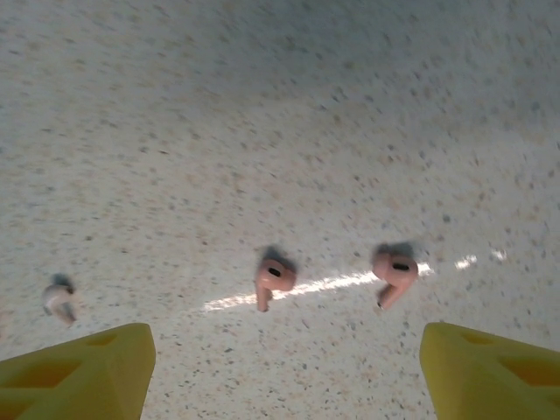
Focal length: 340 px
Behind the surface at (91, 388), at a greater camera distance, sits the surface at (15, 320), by 18 centimeters.
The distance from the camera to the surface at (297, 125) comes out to 17 centimeters.
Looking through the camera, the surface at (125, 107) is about 18 centimeters away.
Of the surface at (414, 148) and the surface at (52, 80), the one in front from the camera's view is the surface at (414, 148).
